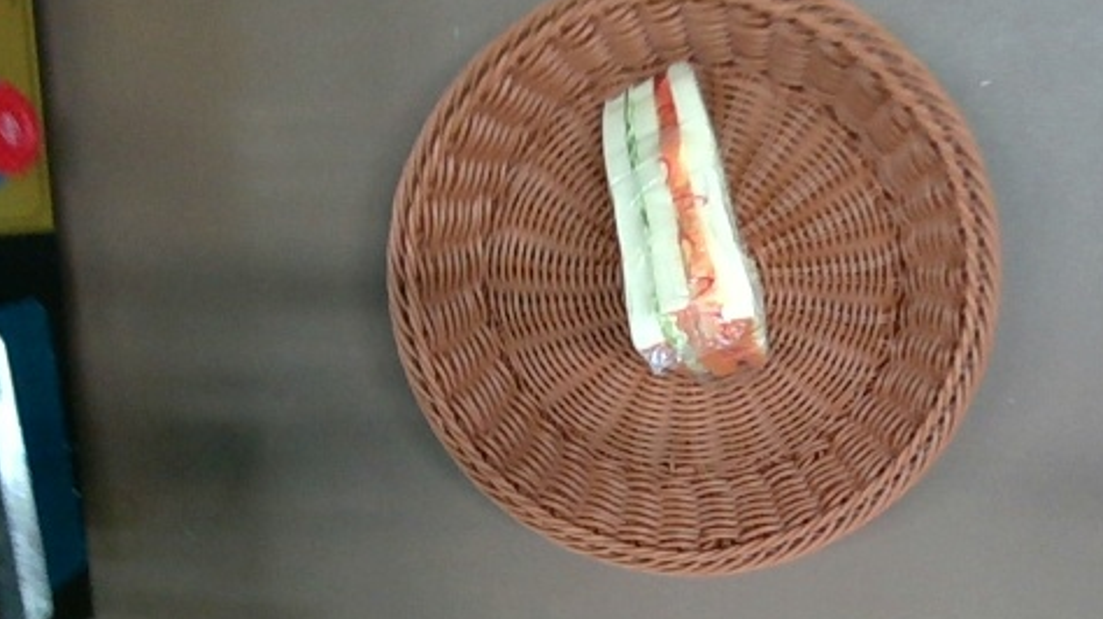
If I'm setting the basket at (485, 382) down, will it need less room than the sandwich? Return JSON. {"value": "no"}
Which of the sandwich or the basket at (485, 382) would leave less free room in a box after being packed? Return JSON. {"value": "the basket"}
